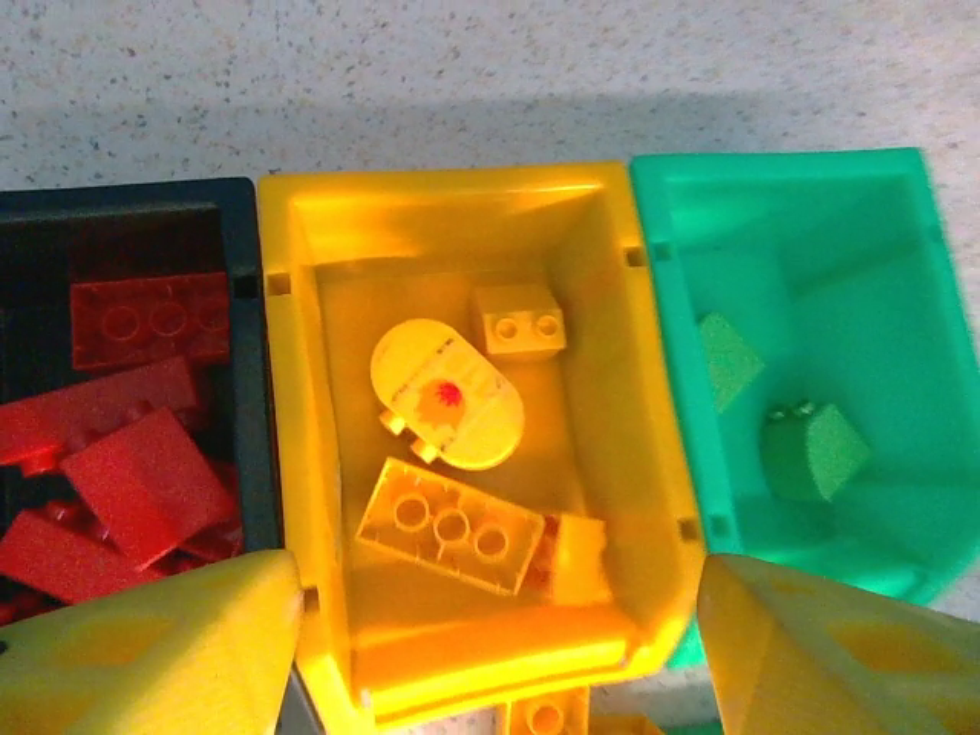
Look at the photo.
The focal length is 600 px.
The green bin at (781, 167) right or left of gripper? Return JSON. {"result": "right"}
To end up at the black bin at (140, 201), should the green bin at (781, 167) be nudged left or right? Return JSON. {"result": "left"}
To place the green bin at (781, 167) at the yellow bin at (446, 184), which direction across the image would it travel, left or right? Return JSON. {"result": "left"}
